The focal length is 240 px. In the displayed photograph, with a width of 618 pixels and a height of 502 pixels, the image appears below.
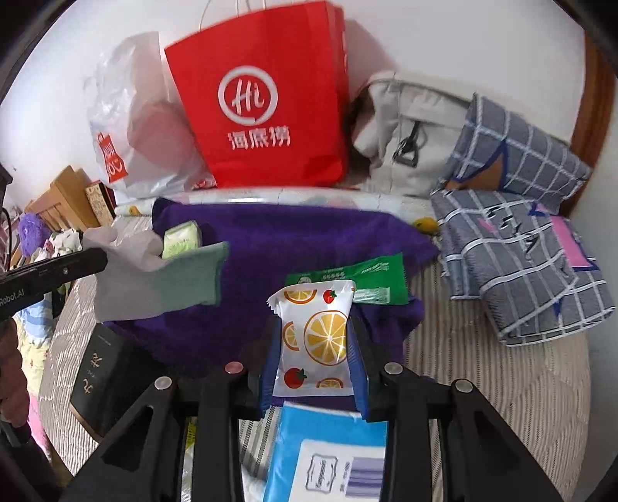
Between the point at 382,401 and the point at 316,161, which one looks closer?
the point at 382,401

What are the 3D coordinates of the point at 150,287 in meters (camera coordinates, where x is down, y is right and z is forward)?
(0.018, -0.116, 0.139)

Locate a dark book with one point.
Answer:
(100, 382)

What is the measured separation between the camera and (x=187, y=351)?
20.9 cm

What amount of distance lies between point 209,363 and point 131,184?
13.58 inches

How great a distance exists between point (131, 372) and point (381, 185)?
383 millimetres

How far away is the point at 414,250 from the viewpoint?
23.4 centimetres

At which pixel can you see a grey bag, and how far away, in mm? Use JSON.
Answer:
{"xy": [410, 131], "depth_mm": 246}

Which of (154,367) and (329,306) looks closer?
(329,306)

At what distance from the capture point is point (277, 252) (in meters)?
0.276

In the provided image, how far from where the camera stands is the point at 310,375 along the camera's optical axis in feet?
0.357

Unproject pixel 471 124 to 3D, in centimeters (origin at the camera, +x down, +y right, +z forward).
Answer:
(-14.7, 16.7, 17.9)

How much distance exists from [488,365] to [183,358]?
0.309m

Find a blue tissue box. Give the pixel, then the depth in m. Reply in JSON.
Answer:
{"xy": [328, 455], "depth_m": 0.109}

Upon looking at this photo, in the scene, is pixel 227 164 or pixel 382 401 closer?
pixel 382 401

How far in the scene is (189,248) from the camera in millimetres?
270

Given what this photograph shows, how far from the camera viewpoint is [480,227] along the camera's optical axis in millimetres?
200

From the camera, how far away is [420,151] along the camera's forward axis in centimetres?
25.2

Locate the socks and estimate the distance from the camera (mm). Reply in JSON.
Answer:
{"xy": [154, 278], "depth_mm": 139}

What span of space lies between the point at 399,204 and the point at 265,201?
163mm

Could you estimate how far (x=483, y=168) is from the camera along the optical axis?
207mm
